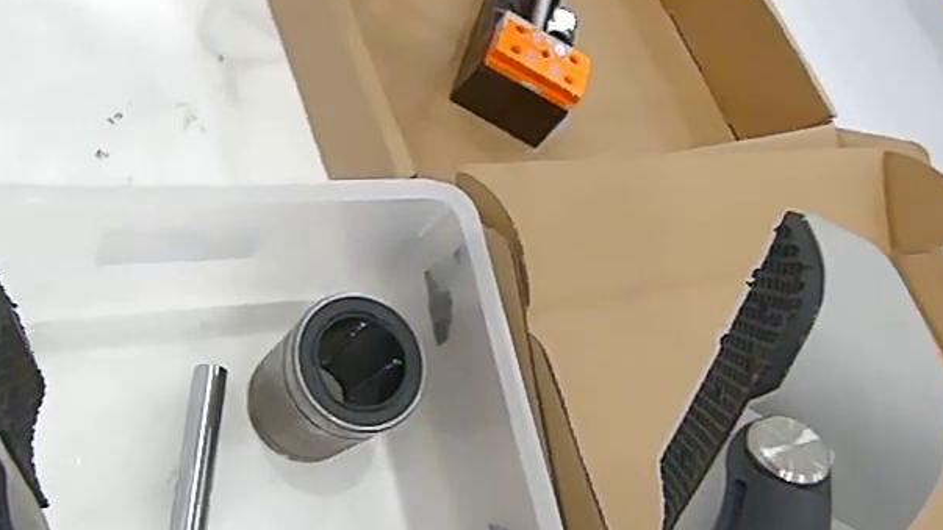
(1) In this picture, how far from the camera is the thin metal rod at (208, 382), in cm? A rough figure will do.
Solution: The camera is 31 centimeters from the thin metal rod at (208, 382).
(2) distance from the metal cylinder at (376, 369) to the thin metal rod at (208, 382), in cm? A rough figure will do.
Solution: Around 7 centimeters.
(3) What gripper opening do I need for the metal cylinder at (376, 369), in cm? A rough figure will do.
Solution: I'd put it at 5 centimeters.
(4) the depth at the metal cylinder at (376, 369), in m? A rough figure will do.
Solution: Roughly 0.29 meters.
